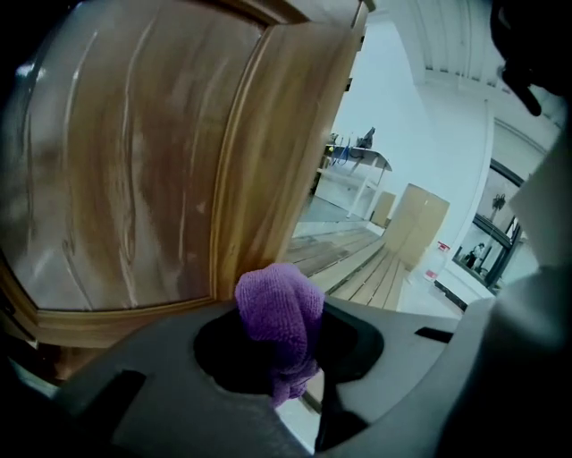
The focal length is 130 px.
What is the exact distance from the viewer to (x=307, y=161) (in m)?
0.080

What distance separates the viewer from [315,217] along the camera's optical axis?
3.179 ft

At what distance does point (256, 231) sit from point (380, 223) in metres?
2.075

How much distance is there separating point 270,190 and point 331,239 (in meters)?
0.944

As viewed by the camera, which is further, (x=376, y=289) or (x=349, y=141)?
(x=349, y=141)

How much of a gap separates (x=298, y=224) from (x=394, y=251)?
1618 mm

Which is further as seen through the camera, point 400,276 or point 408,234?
point 408,234

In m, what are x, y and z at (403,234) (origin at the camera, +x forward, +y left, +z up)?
(1.447, -1.558, -0.115)

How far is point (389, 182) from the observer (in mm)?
1594

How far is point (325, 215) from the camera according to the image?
1.156m

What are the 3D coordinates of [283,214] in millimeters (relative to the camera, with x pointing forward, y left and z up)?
(92, 1, 8)

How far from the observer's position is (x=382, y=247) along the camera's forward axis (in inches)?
53.14

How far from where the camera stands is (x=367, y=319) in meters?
0.053

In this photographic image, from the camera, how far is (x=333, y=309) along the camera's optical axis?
67mm

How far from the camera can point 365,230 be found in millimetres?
1576

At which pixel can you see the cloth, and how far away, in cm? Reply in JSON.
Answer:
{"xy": [279, 309], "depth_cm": 6.2}

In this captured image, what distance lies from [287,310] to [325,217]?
1.060 m

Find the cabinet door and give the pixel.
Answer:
[135,179]

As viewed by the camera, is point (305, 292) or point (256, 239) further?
point (256, 239)
